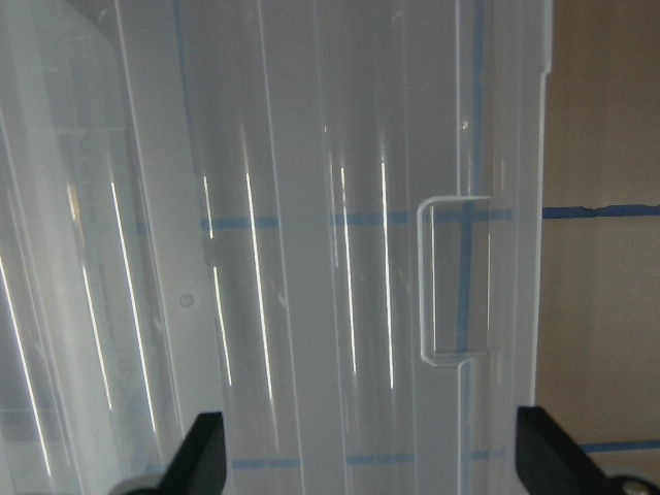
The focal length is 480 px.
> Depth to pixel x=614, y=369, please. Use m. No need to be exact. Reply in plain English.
Seen from the camera, pixel x=614, y=369 lies at a depth of 0.45 m.
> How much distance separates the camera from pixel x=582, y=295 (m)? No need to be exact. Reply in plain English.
The distance from the camera to pixel x=582, y=295 is 0.44 m.
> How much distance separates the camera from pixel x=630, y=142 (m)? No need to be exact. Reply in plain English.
Measured from the camera, pixel x=630, y=142 is 0.40 m away.
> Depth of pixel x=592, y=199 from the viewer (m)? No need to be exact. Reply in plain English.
The depth at pixel x=592, y=199 is 0.41 m.
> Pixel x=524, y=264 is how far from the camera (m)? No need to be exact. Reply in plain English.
Pixel x=524, y=264 lies at roughly 0.22 m from the camera.
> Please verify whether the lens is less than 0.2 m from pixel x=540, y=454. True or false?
True.
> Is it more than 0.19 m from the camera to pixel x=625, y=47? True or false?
True.
